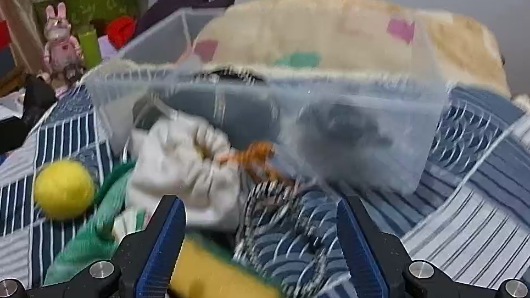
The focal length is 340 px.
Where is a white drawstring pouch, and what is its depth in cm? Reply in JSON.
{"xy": [178, 152], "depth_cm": 17.8}
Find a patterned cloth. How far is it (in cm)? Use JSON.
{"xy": [495, 209], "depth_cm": 17.2}
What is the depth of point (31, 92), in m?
0.681
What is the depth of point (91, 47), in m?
0.986
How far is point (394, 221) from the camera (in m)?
0.193
